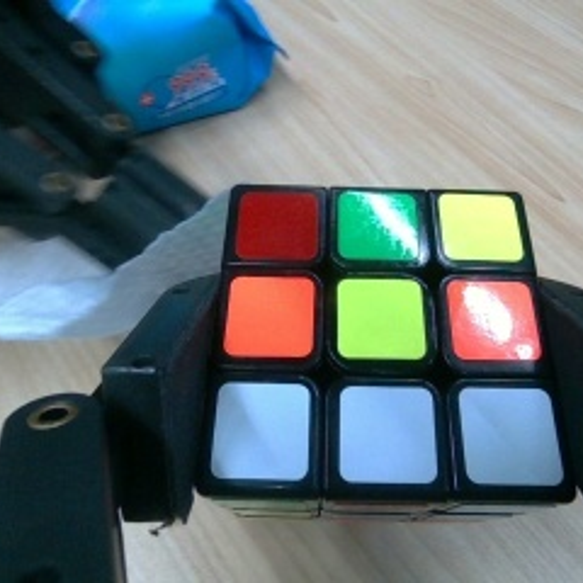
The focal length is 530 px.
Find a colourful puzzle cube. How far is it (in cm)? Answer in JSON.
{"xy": [382, 341], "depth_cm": 7.8}
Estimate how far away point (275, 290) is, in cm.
8.1
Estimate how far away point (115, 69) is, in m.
0.220
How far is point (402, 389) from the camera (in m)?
0.075
